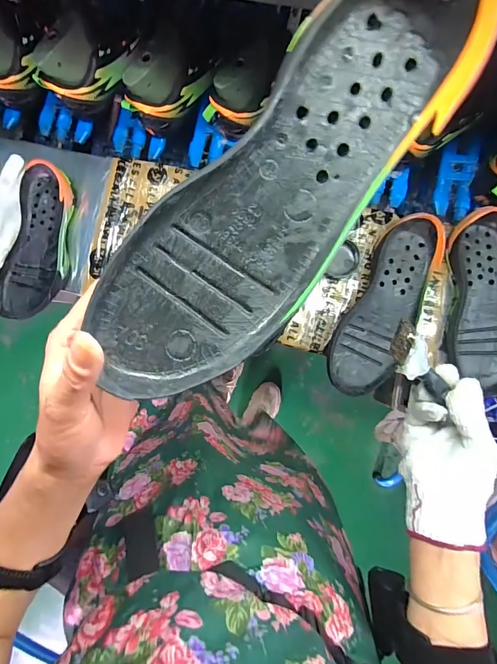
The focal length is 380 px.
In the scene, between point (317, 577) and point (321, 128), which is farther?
point (317, 577)

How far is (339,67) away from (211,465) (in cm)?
41.8

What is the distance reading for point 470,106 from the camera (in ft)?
2.061

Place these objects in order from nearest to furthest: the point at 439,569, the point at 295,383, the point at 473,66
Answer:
the point at 473,66 < the point at 439,569 < the point at 295,383

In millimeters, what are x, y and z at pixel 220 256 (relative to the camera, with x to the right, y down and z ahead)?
(-18, -46, 223)

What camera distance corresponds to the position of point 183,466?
470mm

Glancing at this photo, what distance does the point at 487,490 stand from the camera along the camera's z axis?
39.1 centimetres

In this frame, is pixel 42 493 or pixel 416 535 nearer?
pixel 42 493

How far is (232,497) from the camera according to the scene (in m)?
0.436

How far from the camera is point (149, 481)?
1.537 ft

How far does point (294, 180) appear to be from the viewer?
8.42 inches

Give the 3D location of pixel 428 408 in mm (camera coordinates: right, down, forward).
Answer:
(177, 74, 406)

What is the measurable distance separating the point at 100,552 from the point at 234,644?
21.9 cm

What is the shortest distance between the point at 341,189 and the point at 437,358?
0.468m

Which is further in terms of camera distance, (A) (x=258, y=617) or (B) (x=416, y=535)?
(B) (x=416, y=535)

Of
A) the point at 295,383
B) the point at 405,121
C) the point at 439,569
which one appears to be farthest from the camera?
the point at 295,383

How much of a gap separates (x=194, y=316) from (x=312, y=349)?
0.406 m

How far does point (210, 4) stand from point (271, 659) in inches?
27.25

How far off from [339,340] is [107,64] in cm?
56.3

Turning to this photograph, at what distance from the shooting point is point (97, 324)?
208 mm

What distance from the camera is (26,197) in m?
0.558

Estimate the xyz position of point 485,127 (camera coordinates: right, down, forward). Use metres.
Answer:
(0.372, -0.328, 0.621)

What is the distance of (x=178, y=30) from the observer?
49.0 cm
